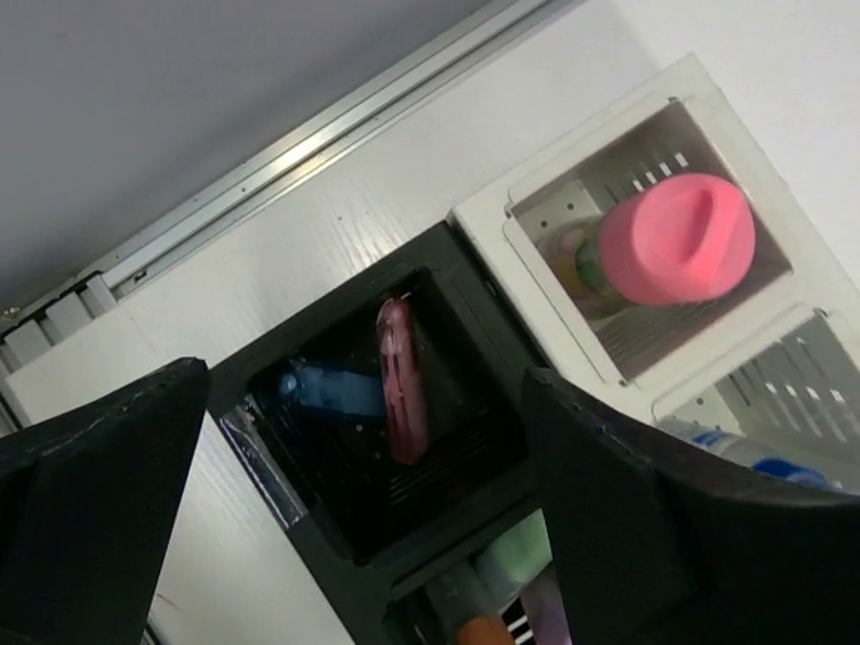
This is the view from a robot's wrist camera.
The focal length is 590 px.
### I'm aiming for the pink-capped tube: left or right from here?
right

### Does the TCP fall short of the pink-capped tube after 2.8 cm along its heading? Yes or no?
yes

